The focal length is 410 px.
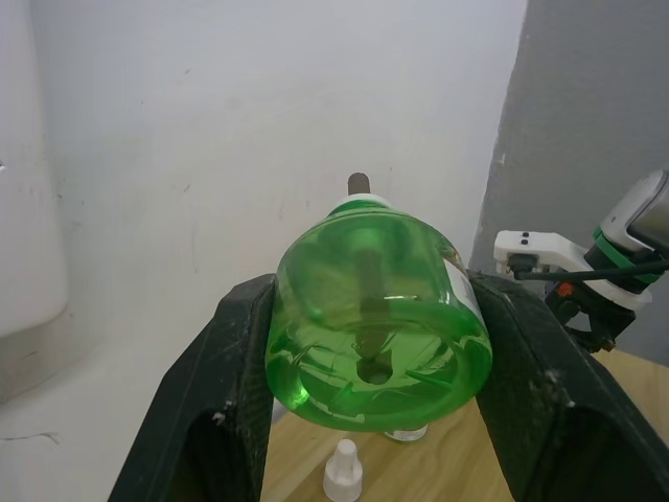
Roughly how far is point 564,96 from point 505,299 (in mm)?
673

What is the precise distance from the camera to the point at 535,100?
0.64 m

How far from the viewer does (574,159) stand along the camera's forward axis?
63.5 cm

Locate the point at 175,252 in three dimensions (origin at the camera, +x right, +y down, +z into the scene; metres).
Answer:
(-0.089, 0.002, 0.235)

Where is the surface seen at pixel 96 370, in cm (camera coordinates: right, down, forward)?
(-12.1, 6.3, 21.2)

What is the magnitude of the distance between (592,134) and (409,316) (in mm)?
690

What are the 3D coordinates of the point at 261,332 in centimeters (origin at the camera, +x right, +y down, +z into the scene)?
(-1.3, 1.6, 7.8)

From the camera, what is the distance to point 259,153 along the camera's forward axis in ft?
0.88

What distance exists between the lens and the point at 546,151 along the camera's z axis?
0.65 metres

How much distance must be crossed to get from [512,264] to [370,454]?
18.2 cm

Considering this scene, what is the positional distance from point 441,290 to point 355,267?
0.02 metres

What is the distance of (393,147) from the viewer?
1.332 ft

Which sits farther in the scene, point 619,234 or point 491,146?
point 491,146

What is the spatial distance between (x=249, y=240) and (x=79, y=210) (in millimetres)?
112

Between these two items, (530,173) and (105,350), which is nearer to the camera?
(105,350)

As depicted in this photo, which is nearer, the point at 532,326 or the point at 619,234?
the point at 532,326

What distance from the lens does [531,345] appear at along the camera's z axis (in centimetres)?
6.5

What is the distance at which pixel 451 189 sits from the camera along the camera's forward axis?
56.6cm

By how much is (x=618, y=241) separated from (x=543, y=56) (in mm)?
464

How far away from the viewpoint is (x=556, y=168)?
649 mm

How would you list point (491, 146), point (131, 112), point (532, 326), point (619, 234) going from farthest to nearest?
point (491, 146), point (619, 234), point (131, 112), point (532, 326)

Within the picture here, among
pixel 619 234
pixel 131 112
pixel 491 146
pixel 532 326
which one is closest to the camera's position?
pixel 532 326

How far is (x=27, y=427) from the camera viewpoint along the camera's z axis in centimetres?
19.0
